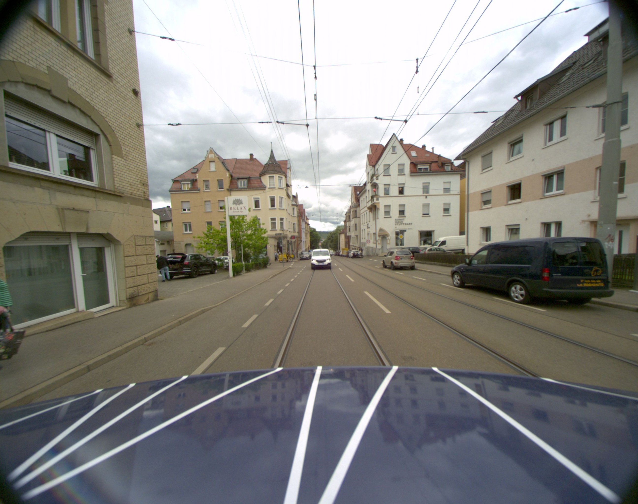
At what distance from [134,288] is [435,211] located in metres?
36.8

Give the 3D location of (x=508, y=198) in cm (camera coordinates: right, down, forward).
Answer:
(1326, -395, 1582)

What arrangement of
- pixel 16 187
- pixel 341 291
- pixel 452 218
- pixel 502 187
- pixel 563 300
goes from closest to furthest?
pixel 16 187
pixel 563 300
pixel 341 291
pixel 502 187
pixel 452 218

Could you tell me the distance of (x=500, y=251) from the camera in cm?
671

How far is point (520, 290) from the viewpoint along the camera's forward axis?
5.89m

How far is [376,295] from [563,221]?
12.2m

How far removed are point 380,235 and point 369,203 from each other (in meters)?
6.30

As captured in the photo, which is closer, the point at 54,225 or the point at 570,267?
the point at 54,225

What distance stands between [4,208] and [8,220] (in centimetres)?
21

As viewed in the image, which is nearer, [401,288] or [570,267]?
[570,267]

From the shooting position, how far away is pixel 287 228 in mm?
35810

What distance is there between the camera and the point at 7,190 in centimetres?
407

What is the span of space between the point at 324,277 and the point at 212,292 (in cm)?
726

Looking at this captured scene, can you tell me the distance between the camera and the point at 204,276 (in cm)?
1676

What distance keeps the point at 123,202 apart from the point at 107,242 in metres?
1.27

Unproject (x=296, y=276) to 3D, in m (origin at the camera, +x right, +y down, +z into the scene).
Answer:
(-1.65, 1.55, 15.87)

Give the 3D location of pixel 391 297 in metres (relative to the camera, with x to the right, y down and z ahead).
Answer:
(2.58, 1.55, 8.14)

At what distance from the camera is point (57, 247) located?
16.6ft

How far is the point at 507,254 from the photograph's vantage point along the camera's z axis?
21.2 feet

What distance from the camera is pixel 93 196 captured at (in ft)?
18.3

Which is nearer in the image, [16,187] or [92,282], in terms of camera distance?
[16,187]

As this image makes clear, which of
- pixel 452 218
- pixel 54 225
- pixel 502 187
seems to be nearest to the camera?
pixel 54 225

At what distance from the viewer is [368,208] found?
129ft
